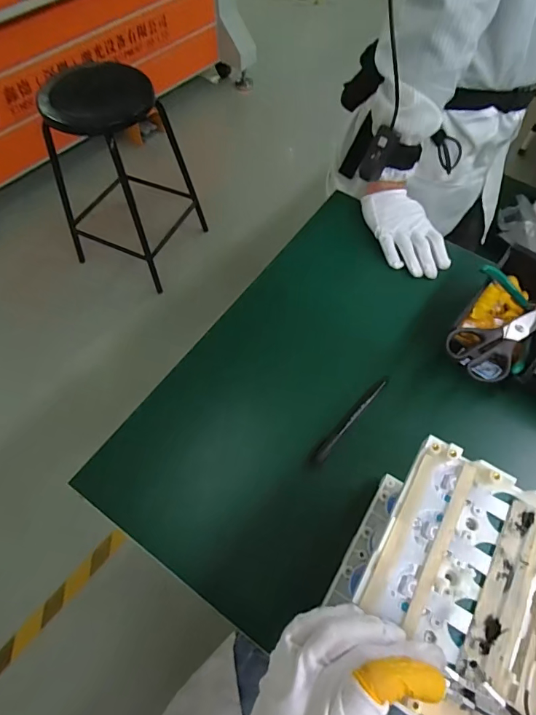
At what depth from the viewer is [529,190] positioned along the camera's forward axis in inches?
59.18

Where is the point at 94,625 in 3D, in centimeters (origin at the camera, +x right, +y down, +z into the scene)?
(-45.7, 70.4, 108.3)

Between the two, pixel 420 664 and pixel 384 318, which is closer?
pixel 420 664

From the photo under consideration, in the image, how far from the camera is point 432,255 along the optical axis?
62.2 centimetres

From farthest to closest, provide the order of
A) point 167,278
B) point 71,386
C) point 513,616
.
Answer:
point 167,278 → point 71,386 → point 513,616

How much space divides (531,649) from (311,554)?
24.1cm

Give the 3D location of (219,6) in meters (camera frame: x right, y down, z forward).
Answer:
(-0.247, -1.791, 2.100)

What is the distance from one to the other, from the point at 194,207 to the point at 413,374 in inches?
53.47

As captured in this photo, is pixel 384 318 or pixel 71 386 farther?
pixel 71 386

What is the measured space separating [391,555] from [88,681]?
3.722 ft

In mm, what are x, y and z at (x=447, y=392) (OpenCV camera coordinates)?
(234, 45, 537)

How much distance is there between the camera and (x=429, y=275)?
61.9 centimetres

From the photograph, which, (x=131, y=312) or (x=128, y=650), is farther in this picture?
(x=131, y=312)

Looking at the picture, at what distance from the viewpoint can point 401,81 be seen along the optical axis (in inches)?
21.42

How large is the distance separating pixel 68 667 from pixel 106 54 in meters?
2.150

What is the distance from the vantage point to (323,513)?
489 millimetres

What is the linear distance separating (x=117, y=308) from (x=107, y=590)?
3.073 feet

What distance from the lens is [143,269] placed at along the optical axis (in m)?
1.518

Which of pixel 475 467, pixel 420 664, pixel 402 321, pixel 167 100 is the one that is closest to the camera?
pixel 420 664

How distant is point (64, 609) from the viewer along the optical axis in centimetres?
110.0

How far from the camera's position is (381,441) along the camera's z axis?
519mm

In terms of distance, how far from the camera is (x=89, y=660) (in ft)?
3.456

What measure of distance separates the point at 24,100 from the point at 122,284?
0.778 metres
